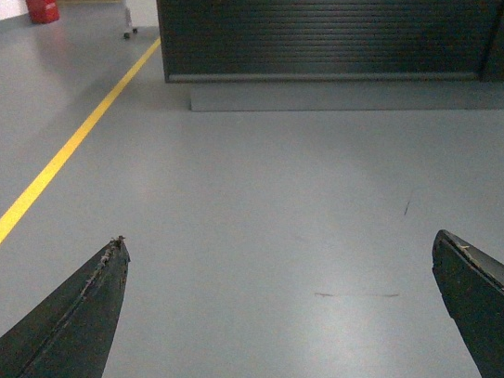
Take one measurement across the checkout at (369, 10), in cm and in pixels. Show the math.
Actual size: about 133.1 cm
Edge pixels: (159, 10), (497, 10)
Size in pixels = 497 - 159 = 338 px
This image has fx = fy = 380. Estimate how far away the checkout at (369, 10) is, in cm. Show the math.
Depth = focal length * actual size / size in pixels = 380 * 133.1 / 338 = 149.6 cm
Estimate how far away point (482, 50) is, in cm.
153.3
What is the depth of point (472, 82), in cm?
159.6
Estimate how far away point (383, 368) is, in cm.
67.4
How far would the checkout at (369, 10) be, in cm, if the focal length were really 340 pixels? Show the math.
Depth = focal length * actual size / size in pixels = 340 * 133.1 / 338 = 133.9 cm
